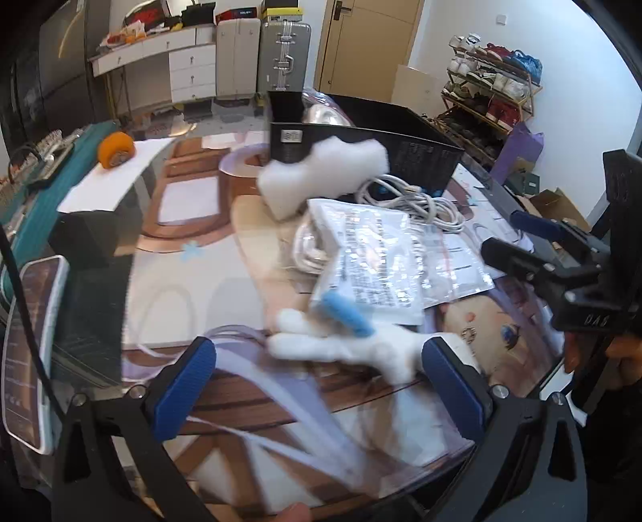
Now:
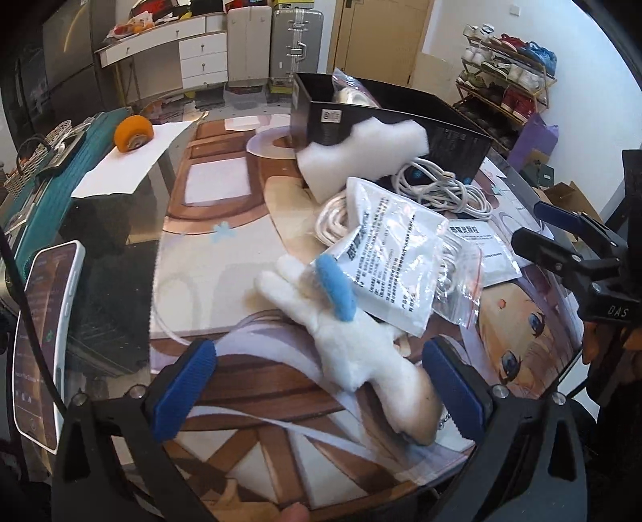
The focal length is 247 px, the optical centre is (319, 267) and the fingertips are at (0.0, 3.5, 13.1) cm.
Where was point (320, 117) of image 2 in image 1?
[281, 138]
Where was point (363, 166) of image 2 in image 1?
[321, 185]
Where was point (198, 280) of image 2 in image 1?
[166, 296]
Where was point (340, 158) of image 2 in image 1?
[298, 178]
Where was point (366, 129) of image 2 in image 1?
[326, 148]
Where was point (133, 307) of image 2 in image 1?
[109, 320]
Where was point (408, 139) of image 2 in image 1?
[368, 157]
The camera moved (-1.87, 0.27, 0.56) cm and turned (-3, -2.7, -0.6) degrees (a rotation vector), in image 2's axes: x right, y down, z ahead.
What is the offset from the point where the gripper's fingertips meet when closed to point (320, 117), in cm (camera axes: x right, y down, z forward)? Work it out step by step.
In image 1: (281, 138)
Lens distortion: too large to triangulate
Depth: about 14.3 cm
Right of the camera: about 0.1 cm
Down from the camera: about -10.0 cm
From the fingertips = (right, down, depth) - fingertips = (0.1, -10.0, 14.3) - (0.0, 3.5, 13.1) = (0.1, -13.5, 1.2) cm
Between the fingers? no
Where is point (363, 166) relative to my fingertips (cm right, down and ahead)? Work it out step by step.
In image 1: (321, 185)
Lens distortion: too large to triangulate
Depth: about 15.2 cm
Right of the camera: about 2.9 cm
Down from the camera: about -6.6 cm
From the fingertips = (right, down, depth) - fingertips = (2.9, -6.6, 15.2) - (0.0, 3.5, 13.1) = (2.9, -10.1, 2.1) cm
Between the fingers? no
